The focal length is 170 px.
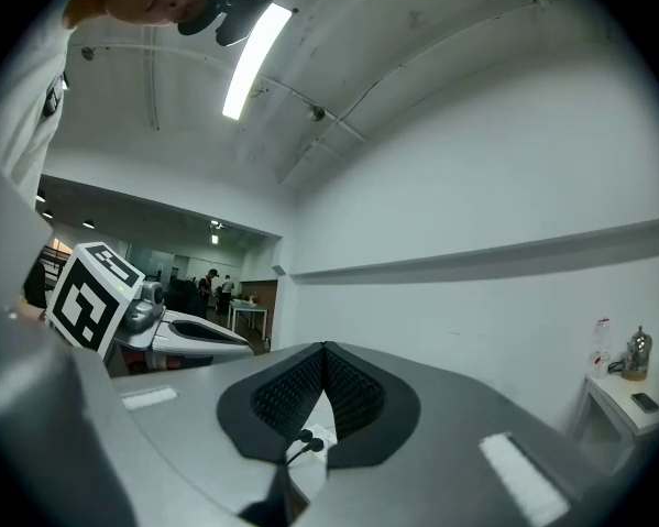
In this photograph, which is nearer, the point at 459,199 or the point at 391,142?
the point at 459,199

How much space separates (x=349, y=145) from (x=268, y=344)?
3.957 metres

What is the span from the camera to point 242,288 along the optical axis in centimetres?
523.9

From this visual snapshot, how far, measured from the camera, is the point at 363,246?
59.26 inches

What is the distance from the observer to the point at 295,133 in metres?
1.950

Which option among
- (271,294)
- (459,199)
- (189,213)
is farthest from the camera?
(271,294)

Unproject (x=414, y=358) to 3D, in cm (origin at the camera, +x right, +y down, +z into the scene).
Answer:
(62.2, 69.6, 104.1)

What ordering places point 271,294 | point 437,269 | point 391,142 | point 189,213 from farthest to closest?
point 271,294
point 189,213
point 391,142
point 437,269

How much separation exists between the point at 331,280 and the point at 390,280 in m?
0.837

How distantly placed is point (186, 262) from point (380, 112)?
252.95 inches

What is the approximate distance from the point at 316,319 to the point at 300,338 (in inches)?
19.94

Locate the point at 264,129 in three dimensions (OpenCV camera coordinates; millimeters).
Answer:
(-914, -1896, 1855)

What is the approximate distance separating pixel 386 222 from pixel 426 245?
42.1 centimetres

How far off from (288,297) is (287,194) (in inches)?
75.95

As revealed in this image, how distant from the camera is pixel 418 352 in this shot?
3.378 ft

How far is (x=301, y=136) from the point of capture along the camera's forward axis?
6.599ft

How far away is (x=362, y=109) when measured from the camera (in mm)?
1371

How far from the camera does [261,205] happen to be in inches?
104.38

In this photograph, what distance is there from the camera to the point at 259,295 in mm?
4462

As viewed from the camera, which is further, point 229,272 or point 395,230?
point 229,272

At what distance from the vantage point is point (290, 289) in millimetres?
2742

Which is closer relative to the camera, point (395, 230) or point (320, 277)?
point (395, 230)

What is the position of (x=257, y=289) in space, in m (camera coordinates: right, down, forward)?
(-2.102, 0.780, 4.598)
